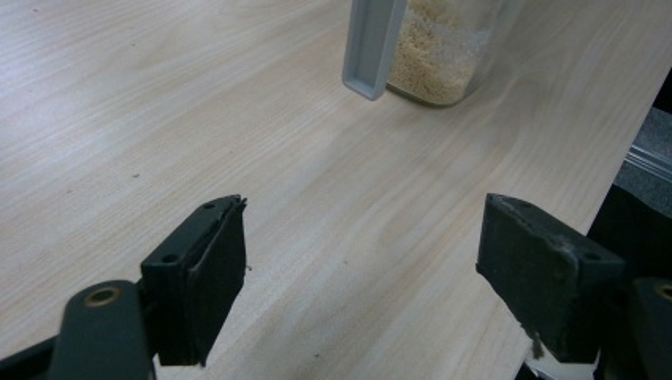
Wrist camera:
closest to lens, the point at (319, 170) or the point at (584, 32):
the point at (319, 170)
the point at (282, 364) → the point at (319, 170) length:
9cm
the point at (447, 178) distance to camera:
17cm
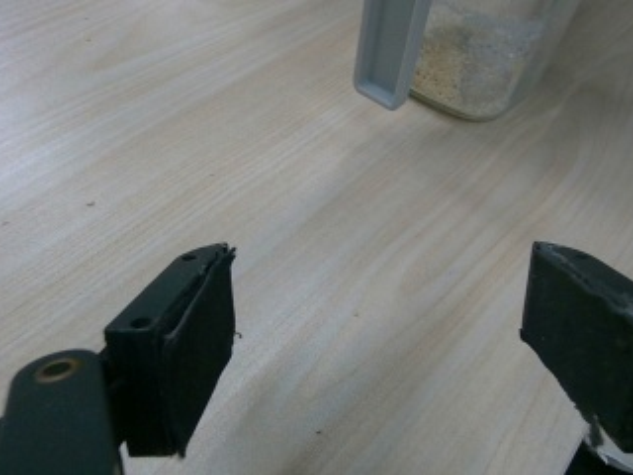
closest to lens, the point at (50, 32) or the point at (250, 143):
the point at (250, 143)
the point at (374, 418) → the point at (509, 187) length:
11cm
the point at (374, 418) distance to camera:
12cm
